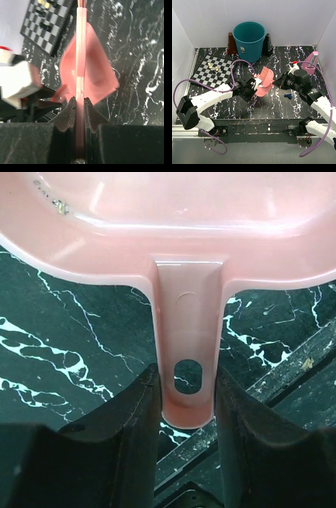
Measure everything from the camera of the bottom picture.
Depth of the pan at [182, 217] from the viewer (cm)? Depth: 12.0 centimeters.
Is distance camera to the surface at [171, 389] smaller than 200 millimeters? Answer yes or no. Yes
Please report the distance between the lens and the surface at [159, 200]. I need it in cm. Around 11.8 centimeters.
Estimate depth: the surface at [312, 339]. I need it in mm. The depth is 261 millimeters.
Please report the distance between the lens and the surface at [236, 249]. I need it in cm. Depth: 11.3 centimeters.
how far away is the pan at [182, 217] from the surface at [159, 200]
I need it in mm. About 11 millimeters, straight-line.
